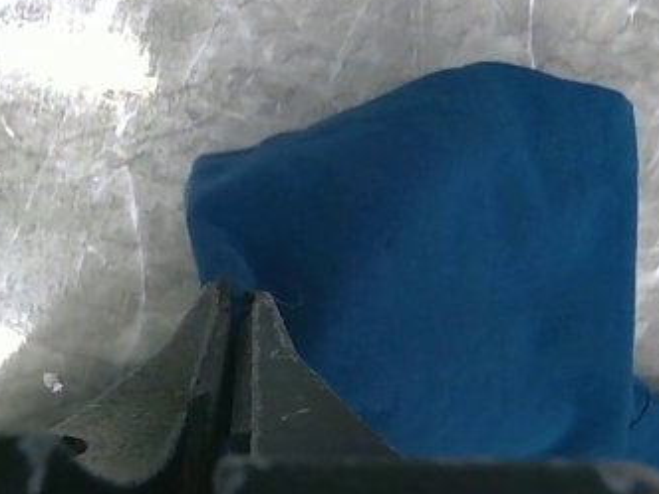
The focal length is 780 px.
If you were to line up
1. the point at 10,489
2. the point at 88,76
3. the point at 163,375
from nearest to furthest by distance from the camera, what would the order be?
the point at 10,489
the point at 163,375
the point at 88,76

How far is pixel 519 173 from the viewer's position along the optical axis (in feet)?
0.797

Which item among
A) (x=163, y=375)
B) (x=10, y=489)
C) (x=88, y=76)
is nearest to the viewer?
(x=10, y=489)

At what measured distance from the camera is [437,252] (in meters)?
0.240

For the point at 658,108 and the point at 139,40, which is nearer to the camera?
the point at 139,40

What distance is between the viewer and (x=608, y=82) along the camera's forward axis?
25.8 centimetres

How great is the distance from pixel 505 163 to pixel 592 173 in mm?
31

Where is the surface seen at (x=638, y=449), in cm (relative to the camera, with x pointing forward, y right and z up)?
(28.0, 10.7, -7.0)

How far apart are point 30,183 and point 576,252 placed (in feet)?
0.570

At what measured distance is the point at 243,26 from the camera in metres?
0.234

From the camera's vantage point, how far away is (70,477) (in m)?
0.040

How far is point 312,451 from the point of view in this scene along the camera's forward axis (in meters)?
0.077

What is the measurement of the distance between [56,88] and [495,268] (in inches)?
5.75

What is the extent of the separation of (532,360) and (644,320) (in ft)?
0.165

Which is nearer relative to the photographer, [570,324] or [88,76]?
[88,76]

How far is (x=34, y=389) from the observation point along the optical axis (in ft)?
0.816

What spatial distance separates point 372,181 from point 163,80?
7.1cm

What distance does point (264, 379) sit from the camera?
9.8 centimetres

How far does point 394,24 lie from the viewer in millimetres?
242

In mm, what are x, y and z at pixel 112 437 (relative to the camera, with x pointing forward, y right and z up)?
(78, -22, -19)

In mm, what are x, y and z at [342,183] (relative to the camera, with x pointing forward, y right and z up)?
(229, 3, 19)

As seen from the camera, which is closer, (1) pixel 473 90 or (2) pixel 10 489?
(2) pixel 10 489
